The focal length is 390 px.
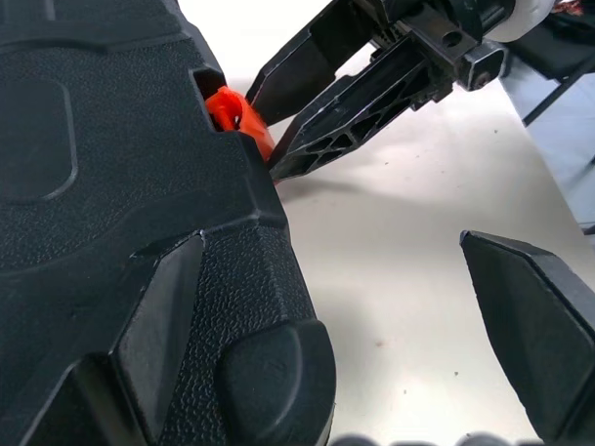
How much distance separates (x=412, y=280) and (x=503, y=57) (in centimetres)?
8.8

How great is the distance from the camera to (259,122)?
160 millimetres

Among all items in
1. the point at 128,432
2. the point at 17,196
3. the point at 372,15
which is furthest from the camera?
the point at 372,15

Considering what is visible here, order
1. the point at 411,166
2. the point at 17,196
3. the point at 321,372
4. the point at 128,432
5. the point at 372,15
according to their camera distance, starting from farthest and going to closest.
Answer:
1. the point at 411,166
2. the point at 372,15
3. the point at 17,196
4. the point at 321,372
5. the point at 128,432

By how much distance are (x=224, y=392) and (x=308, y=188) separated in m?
0.110

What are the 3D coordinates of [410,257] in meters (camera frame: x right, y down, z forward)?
(0.049, 0.015, 0.166)

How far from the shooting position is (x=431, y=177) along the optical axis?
194mm

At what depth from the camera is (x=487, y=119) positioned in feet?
0.737

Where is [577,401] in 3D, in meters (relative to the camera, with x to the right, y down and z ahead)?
(0.046, 0.030, 0.062)

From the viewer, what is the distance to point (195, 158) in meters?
0.129

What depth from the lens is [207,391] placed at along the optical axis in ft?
0.286

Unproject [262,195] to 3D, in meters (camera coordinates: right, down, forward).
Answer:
(-0.011, -0.008, 0.120)

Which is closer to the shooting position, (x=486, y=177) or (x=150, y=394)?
(x=150, y=394)

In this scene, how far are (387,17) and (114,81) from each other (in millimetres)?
107

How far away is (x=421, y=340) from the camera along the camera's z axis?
145 mm

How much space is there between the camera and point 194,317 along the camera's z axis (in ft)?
0.319

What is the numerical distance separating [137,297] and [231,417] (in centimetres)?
3.6

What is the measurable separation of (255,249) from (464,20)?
10.7 centimetres

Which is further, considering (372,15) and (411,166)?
(411,166)

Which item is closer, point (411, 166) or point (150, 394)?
point (150, 394)

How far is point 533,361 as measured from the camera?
72mm

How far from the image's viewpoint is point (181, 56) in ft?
0.533

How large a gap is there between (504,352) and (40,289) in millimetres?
117
